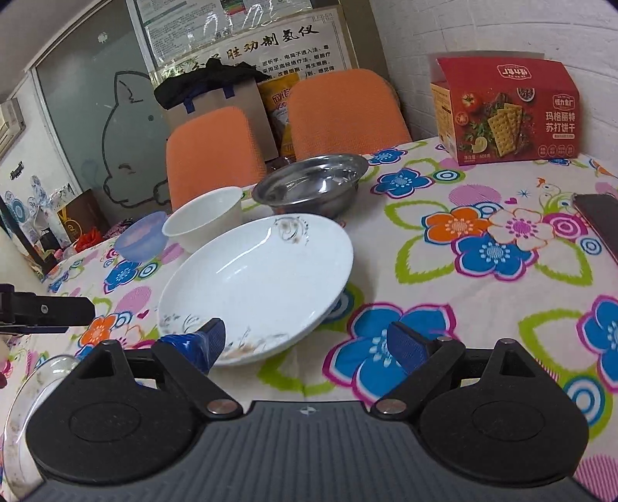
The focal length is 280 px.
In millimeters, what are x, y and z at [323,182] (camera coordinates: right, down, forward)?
(18, -91, 366)

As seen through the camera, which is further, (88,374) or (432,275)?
(432,275)

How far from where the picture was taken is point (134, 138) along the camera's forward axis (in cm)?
128.9

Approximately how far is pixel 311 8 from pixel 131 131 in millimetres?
1120

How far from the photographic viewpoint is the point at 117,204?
149.4cm

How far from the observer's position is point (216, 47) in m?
1.042

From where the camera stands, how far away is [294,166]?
0.389 m

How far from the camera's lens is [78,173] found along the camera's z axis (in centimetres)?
134.7

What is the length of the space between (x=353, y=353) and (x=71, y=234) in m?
1.892

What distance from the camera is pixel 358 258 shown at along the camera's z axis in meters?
0.260

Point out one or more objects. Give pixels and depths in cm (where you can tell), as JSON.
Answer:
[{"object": "gold-rimmed plate", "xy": [23, 417]}, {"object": "white plate", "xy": [257, 288], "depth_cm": 26.7}]

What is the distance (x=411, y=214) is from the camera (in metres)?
0.294

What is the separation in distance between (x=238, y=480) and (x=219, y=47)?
4.816 ft

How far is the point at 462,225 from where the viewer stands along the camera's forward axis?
9.99 inches

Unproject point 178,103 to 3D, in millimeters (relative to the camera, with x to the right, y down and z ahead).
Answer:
(-559, -635, 1021)

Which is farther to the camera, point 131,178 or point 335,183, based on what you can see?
point 131,178

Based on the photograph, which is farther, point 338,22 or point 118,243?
point 338,22

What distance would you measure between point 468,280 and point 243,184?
783 mm
